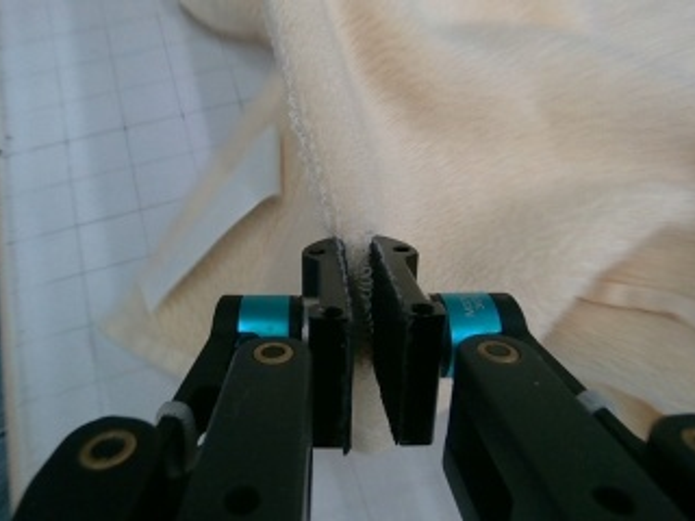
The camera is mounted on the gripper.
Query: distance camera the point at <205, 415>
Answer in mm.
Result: 71 millimetres
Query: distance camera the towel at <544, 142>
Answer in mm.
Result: 197 millimetres
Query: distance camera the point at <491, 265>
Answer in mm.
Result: 170 millimetres
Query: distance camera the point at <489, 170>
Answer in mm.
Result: 188 millimetres
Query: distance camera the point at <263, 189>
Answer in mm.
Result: 174 millimetres
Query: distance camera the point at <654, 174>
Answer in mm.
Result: 197 millimetres
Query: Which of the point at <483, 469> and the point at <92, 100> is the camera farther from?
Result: the point at <92, 100>
